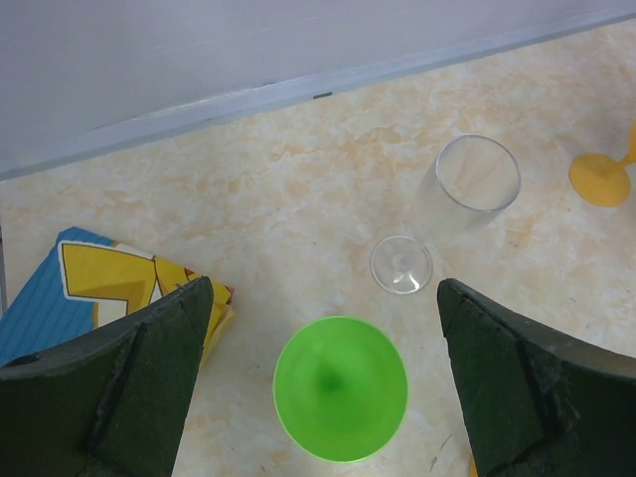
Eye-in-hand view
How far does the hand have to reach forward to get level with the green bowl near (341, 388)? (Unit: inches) ~0.4in
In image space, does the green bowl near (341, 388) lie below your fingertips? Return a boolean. true
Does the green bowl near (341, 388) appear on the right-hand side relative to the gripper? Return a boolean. true
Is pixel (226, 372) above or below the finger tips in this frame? below
